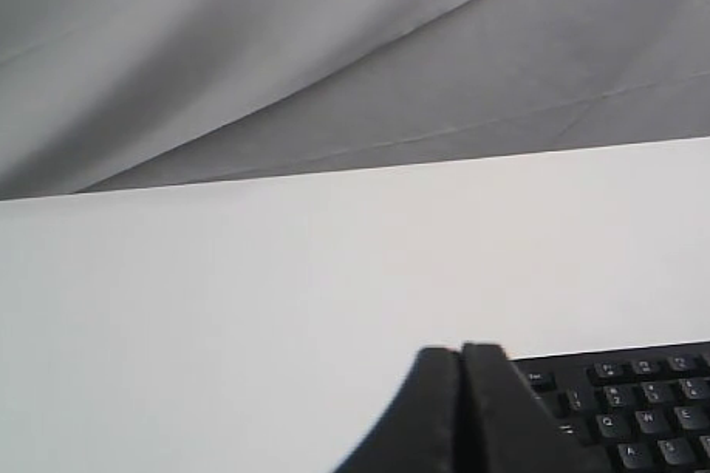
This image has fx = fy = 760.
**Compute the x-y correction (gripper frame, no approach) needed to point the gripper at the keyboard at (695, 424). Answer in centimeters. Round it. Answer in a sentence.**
Go 11 cm right and 14 cm down.

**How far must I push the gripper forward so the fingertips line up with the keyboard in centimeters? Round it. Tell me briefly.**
Approximately 20 cm.

